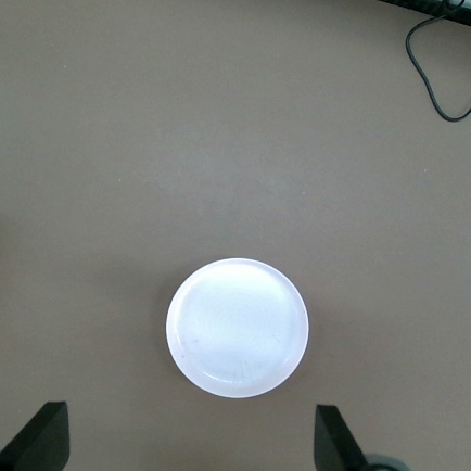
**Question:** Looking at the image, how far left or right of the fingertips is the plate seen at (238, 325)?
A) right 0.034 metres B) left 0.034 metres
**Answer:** A) right 0.034 metres

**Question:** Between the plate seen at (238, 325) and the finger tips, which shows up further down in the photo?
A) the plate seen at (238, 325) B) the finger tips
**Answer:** B) the finger tips

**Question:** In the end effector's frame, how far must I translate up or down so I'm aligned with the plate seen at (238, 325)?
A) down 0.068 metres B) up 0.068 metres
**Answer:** A) down 0.068 metres

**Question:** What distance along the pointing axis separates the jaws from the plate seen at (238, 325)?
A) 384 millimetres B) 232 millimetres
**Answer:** A) 384 millimetres

